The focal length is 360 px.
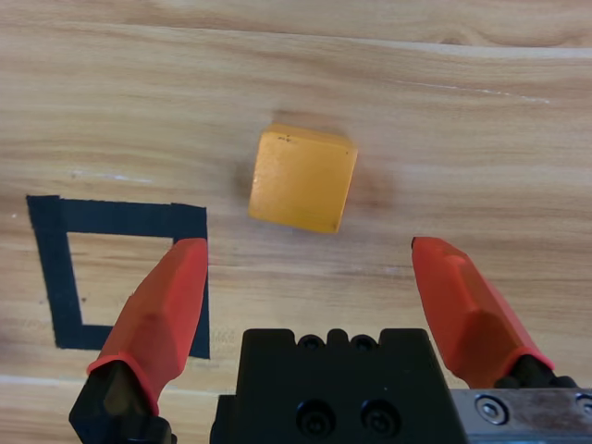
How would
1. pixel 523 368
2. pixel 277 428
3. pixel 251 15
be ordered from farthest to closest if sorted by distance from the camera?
1. pixel 251 15
2. pixel 523 368
3. pixel 277 428

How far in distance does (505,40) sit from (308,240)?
134 mm

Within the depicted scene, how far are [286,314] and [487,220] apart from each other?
0.12m

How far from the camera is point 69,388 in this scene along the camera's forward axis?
0.25m

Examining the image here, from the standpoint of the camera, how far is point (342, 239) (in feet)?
0.66

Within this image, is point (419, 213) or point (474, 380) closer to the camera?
point (474, 380)

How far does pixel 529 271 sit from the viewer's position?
203 mm

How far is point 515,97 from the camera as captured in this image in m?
0.17

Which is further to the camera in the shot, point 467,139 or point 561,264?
point 561,264

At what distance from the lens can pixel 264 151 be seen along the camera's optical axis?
5.87 inches

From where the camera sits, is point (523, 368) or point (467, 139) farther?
point (467, 139)

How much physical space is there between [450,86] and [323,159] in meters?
0.08

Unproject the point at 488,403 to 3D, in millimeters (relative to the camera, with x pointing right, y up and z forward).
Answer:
(40, -36, 74)

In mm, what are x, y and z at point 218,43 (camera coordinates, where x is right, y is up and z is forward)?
(-36, 88, 170)

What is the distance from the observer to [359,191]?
0.628 feet

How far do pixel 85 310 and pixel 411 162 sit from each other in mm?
212

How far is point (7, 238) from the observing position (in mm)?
210

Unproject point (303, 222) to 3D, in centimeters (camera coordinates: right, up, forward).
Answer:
(0.3, 0.3, 15.8)

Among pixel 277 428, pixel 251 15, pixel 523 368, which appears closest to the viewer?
pixel 277 428

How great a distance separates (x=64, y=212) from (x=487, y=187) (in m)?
0.23

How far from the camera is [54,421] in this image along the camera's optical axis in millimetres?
258

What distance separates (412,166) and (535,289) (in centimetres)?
10.4

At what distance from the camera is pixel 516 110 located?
17.4 cm
